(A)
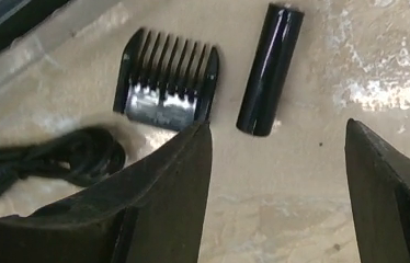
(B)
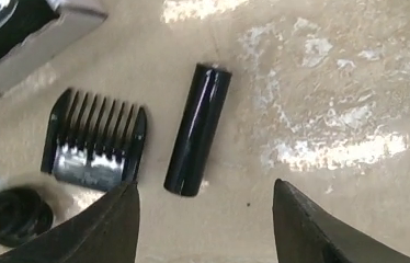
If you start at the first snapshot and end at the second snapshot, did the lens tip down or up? up
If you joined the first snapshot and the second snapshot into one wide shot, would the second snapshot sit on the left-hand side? no
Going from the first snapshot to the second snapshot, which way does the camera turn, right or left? right
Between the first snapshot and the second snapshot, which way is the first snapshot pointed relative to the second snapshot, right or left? left
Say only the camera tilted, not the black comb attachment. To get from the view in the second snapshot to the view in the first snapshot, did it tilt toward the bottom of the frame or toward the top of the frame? toward the bottom of the frame
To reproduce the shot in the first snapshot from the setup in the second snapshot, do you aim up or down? down
